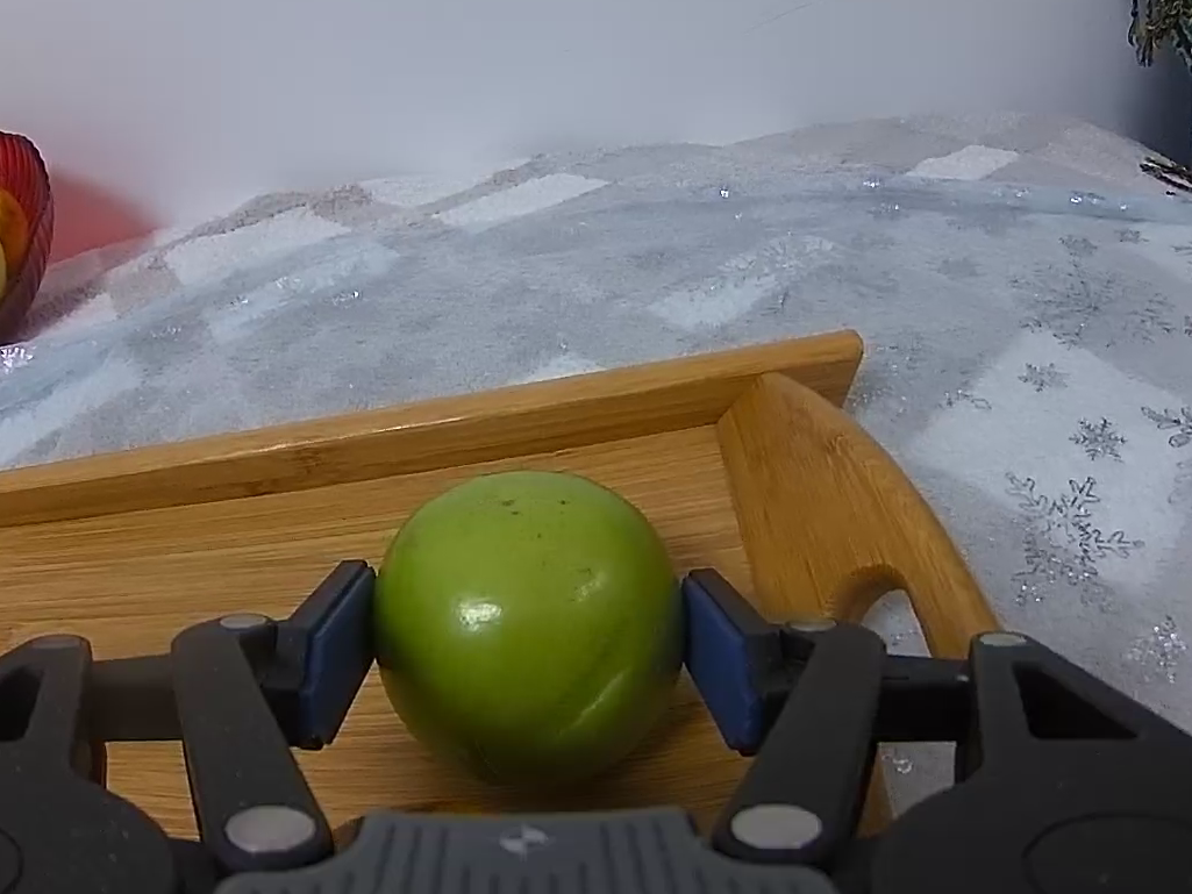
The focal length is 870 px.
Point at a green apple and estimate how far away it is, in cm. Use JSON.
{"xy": [527, 598], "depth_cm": 12.2}
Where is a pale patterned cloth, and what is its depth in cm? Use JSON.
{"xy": [1186, 466], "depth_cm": 19.0}
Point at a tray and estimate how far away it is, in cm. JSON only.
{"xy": [759, 483], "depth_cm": 20.2}
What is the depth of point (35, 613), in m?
0.224
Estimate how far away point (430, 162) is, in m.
0.551
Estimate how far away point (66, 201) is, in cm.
57.2
